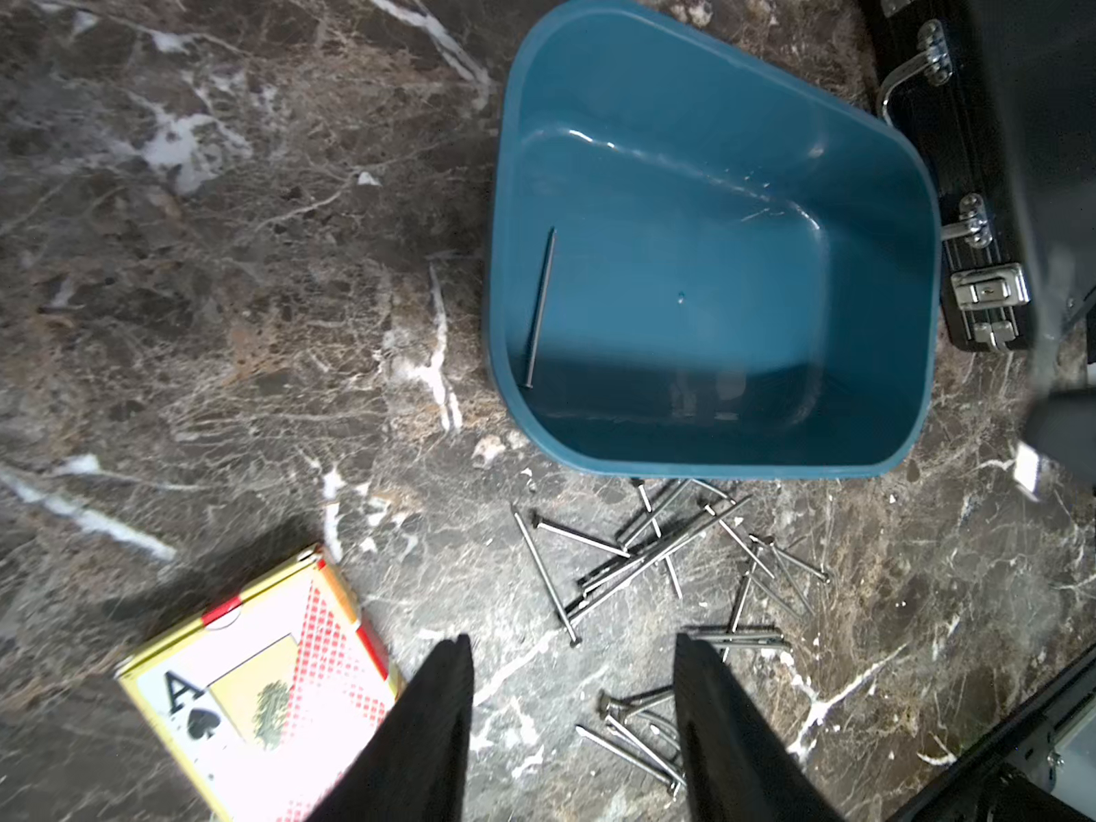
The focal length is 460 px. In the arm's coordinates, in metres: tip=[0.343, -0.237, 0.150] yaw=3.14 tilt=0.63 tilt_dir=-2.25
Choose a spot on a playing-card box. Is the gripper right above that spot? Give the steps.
Playing-card box: pixel (265, 689)
Spot straight below the gripper: (457, 518)
Gap right in the picture ≈ -0.073 m
Gap up in the picture ≈ -0.048 m
Picture right, in the arm's axes = (cos(yaw), sin(yaw)) = (cos(3.14), sin(3.14)) = (-1.000, 0.002)
Picture up, in the arm's axes = (-sin(yaw), cos(yaw)) = (-0.002, -1.000)
Move = gap right × picture right + gap up × picture up = -0.073 × (-1.000, 0.002) + (-0.048) × (-0.002, -1.000) = (0.073, 0.048) m
New position = tip + move = (0.343, -0.237) + (0.073, 0.048) = (0.416, -0.189) m
Length of the move = √(0.073² + 0.048²) = 0.087 m
Lined up (within 0.02 m)? 0.087 ≥ 0.02, so no
